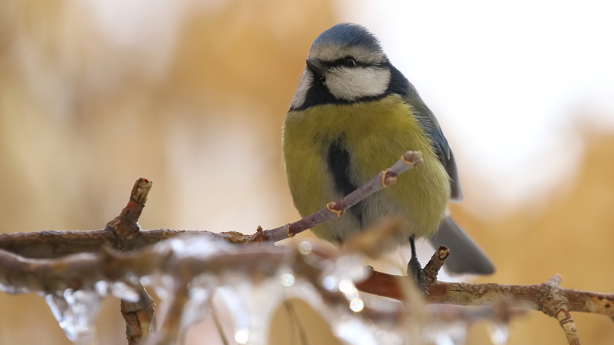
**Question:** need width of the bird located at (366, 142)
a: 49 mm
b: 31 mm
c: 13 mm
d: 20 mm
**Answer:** a

